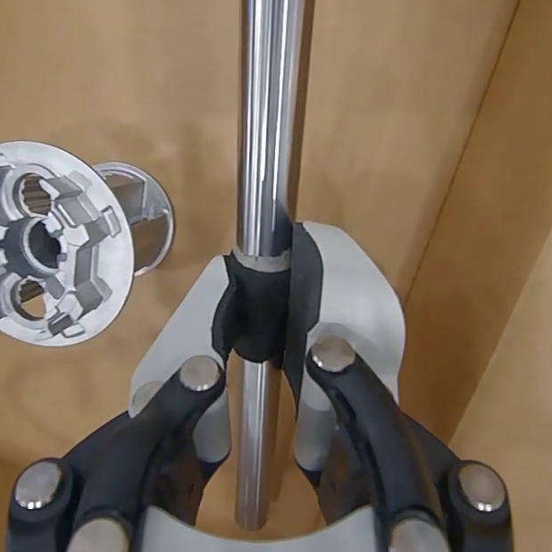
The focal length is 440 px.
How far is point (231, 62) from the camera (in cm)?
15.4
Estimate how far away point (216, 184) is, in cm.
16.3
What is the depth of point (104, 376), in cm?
18.5
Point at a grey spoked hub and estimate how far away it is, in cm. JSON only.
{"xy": [47, 238], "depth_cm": 13.2}
